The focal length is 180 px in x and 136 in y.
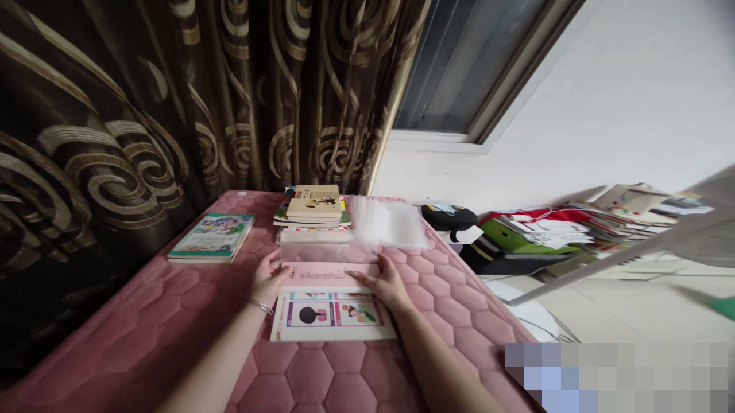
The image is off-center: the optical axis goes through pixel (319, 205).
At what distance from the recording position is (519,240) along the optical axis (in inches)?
40.67

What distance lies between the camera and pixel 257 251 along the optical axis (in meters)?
0.49

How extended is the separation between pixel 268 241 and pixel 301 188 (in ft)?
0.83

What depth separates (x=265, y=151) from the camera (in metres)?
0.71

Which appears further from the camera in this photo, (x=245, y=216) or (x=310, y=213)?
(x=245, y=216)

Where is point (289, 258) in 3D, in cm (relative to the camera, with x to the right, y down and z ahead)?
(-6.5, 15.1, 38.9)

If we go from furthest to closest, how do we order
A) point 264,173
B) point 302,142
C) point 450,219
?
point 450,219 > point 264,173 > point 302,142

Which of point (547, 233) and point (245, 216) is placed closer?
point (245, 216)

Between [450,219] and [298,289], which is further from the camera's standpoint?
[450,219]

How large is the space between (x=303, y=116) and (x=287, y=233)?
1.746 ft

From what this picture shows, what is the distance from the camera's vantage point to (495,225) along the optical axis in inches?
44.36

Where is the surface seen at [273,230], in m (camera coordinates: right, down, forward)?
(-0.146, 0.101, 0.572)

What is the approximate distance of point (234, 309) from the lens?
33.8cm

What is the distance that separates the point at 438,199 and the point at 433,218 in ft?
0.74

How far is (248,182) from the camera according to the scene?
81.8 centimetres

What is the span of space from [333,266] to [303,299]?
3.99 inches

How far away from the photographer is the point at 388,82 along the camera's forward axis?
20.45 inches

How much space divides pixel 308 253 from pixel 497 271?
138.0 centimetres

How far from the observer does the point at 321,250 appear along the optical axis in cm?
50.0

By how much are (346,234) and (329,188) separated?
21.5cm

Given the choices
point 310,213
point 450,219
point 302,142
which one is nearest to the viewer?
point 310,213

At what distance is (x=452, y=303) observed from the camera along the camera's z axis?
37.7 centimetres

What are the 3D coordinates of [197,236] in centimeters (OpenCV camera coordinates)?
(-33.1, 11.1, 49.2)
